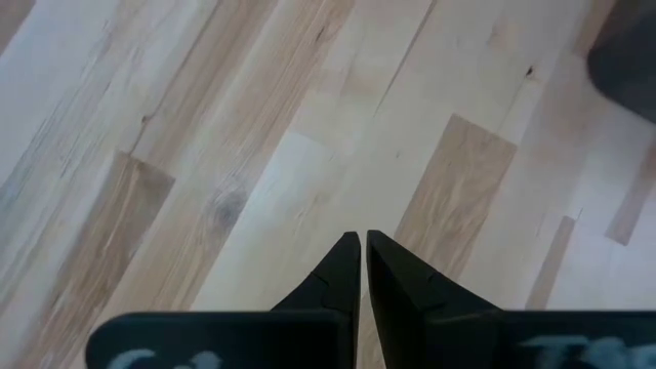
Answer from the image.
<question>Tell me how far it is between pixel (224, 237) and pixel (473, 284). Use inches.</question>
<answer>6.0 inches</answer>
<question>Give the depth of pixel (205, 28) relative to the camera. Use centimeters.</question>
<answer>20.8 centimeters</answer>
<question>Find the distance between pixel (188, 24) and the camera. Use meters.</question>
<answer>0.208 meters</answer>
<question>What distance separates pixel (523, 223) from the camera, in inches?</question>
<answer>8.0 inches</answer>
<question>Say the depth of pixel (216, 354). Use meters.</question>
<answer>0.036 meters</answer>
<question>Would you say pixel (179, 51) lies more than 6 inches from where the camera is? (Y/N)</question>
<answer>Y</answer>
